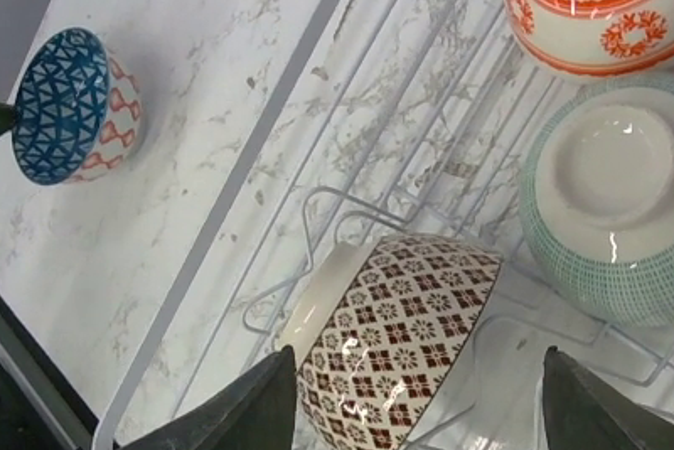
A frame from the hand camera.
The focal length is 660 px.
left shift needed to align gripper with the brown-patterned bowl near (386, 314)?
Yes
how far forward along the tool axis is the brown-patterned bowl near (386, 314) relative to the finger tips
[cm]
Around 7 centimetres forward.
